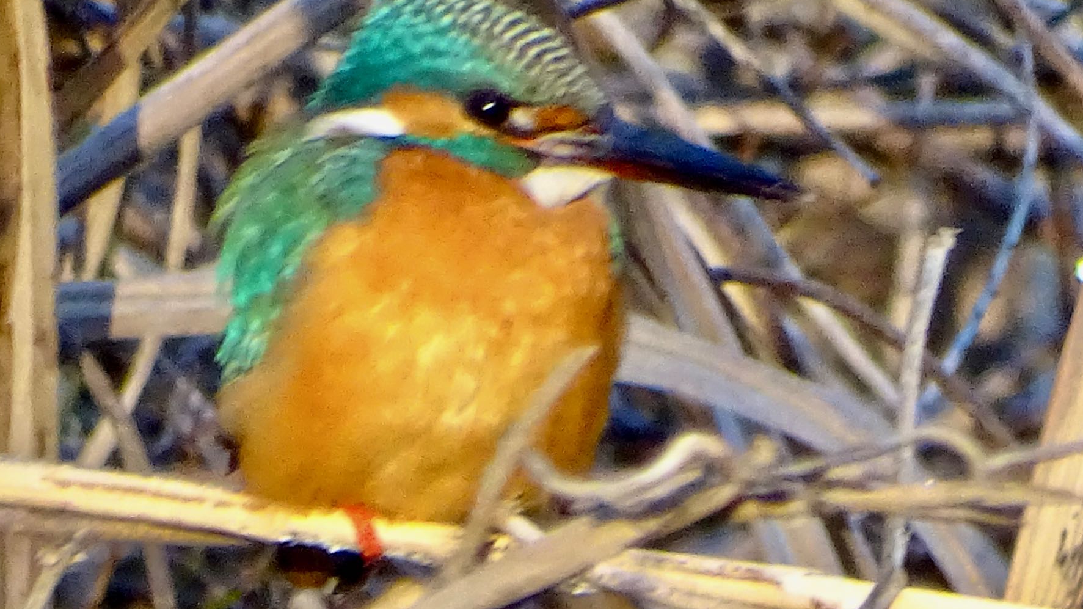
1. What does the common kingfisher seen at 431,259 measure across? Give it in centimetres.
6.9 cm
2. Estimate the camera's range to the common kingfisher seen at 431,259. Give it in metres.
0.343 m
